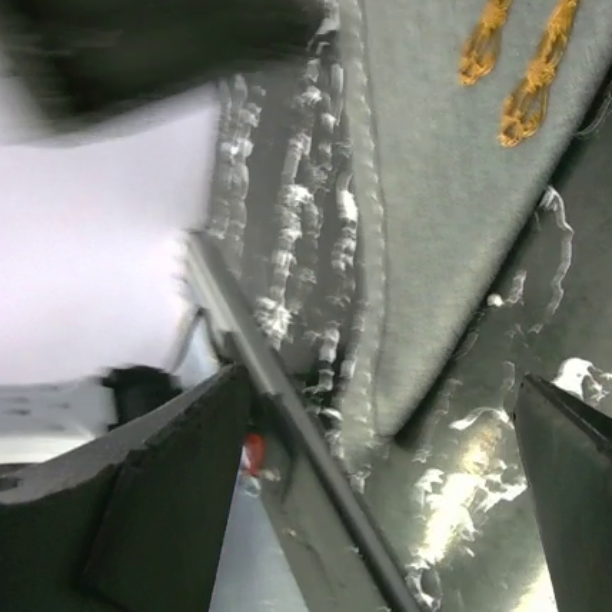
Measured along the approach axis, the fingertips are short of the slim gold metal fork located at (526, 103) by 0.152 m.
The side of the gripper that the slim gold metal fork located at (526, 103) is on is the right.
